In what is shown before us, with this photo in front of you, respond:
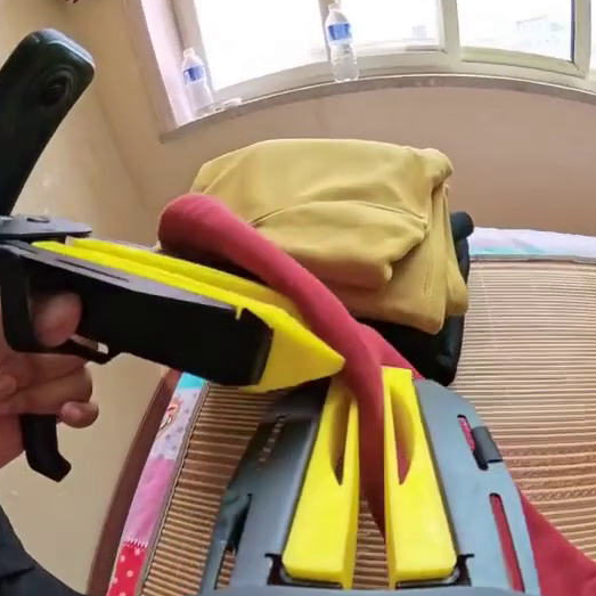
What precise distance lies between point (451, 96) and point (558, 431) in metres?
0.83

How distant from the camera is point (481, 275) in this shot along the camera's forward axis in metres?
0.47

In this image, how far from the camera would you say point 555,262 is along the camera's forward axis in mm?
439

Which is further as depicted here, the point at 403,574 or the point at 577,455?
the point at 577,455

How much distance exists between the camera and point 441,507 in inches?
2.16

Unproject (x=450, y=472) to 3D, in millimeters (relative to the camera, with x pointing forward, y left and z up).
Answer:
(63, -37, -42)

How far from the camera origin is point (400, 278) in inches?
9.04

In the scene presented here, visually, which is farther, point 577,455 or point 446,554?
point 577,455

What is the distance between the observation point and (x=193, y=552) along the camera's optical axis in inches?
10.10

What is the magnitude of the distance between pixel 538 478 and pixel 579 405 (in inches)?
4.37

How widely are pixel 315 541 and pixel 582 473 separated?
33.8cm

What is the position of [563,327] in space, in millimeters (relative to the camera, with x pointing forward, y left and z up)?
(341, -364, -21)

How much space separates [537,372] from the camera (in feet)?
1.01

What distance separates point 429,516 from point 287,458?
39mm

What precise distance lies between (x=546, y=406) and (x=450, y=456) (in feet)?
1.06

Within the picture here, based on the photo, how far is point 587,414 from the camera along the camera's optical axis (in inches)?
9.52

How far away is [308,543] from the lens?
53 millimetres

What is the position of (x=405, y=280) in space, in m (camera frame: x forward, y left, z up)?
(0.229, -0.078, 0.015)

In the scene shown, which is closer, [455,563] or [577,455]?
[455,563]

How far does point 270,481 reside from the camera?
2.75 inches
